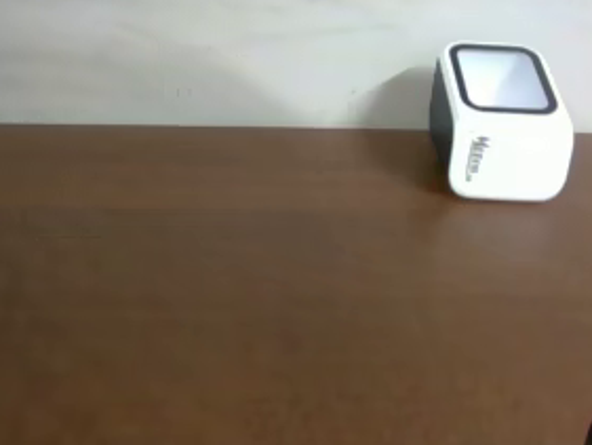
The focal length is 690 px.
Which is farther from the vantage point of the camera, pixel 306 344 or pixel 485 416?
pixel 306 344

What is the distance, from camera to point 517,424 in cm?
33.9

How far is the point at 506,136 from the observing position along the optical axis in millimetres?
517

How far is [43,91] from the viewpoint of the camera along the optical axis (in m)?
0.605

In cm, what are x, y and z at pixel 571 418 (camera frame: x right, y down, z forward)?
(13.5, 9.6, 34.5)

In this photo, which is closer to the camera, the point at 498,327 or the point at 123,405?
the point at 123,405

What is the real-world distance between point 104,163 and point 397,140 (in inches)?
10.36

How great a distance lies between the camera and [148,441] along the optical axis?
30.8 cm

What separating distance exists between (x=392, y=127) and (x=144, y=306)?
349 mm

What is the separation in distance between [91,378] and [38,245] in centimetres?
13.5

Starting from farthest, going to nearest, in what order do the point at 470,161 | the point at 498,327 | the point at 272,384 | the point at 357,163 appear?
the point at 357,163, the point at 470,161, the point at 498,327, the point at 272,384

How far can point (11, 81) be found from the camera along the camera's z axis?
0.597 m

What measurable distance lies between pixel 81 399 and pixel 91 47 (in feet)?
1.195

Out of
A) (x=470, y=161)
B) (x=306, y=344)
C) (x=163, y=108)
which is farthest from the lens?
(x=163, y=108)

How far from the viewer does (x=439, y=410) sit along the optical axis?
0.343 meters

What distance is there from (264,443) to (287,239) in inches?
7.08

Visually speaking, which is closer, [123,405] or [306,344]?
[123,405]

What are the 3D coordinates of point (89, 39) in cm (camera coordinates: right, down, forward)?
(-18.1, -16.1, 58.7)

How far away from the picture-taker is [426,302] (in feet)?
1.375

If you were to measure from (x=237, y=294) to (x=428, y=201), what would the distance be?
0.193 metres

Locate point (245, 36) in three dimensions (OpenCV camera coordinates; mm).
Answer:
(-46, -163, 600)

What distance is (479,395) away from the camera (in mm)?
354

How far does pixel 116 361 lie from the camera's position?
0.351m
